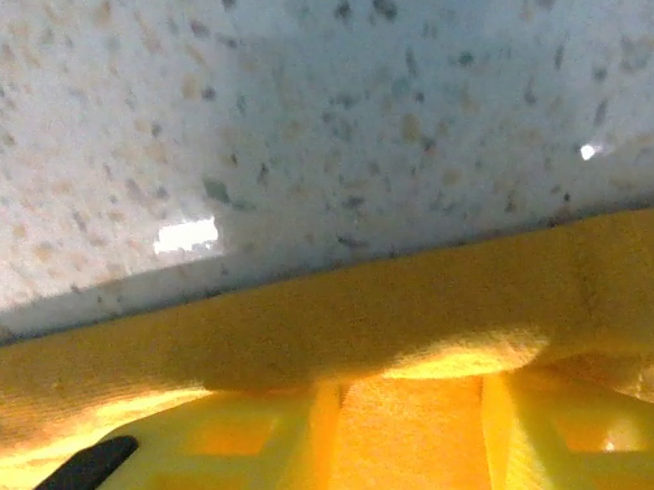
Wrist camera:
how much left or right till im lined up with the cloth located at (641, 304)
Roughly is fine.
Just about 3 centimetres to the right.
